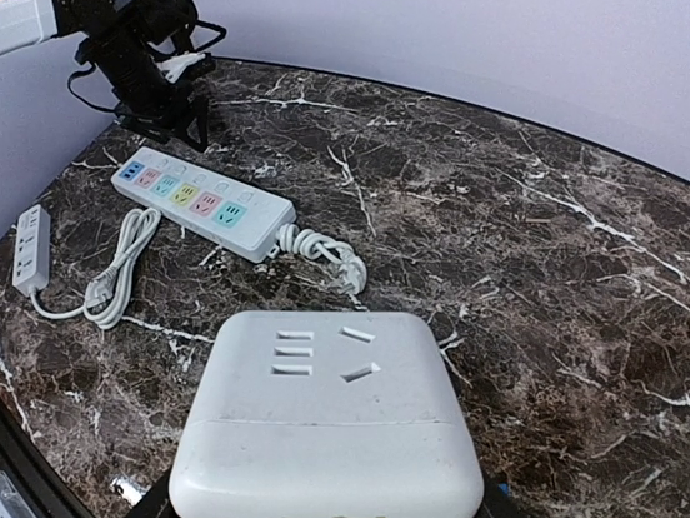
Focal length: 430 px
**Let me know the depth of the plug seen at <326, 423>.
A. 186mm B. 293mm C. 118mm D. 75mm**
D

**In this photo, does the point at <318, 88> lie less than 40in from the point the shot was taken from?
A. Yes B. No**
A

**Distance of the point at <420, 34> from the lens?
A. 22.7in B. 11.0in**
A

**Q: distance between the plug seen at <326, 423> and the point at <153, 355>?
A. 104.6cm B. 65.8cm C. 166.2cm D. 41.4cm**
D

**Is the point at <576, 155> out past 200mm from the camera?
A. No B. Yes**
B

